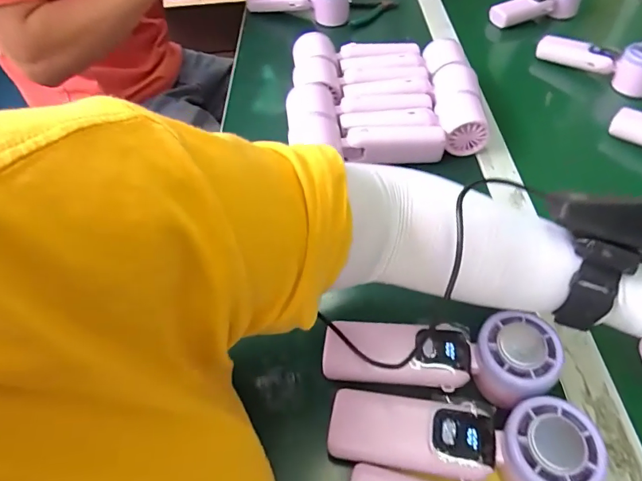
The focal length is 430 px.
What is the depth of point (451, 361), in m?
0.299
